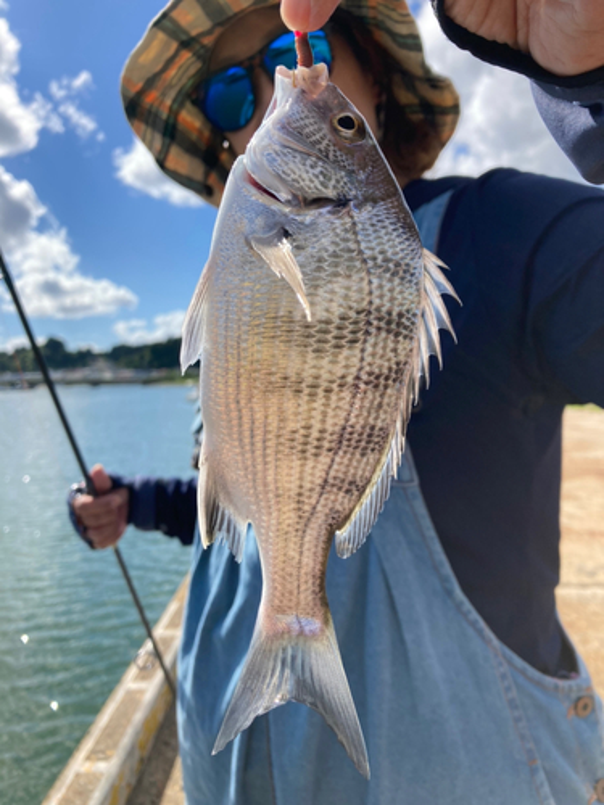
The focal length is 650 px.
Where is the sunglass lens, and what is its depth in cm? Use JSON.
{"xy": [229, 100], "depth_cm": 53.2}
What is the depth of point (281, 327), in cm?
33.9
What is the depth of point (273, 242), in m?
0.34
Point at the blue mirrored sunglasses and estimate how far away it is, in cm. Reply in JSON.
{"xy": [239, 81], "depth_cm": 52.9}
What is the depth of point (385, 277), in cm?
34.4
